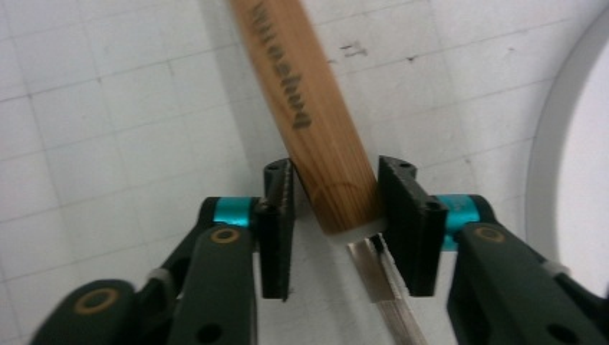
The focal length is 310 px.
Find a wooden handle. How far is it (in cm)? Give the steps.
Pixel: (305, 102)
Edge pixels: (277, 127), (342, 100)
Apparent size = √((342 − 277)² + (127 − 100)²) = 70 px
Real size ≈ 1.8 cm
Depth = focal length × real size ÷ apparent size = 310 × 1.8 ÷ 70 = 8.0 cm
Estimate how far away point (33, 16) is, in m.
0.102
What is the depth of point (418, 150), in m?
0.106
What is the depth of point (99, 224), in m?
0.102
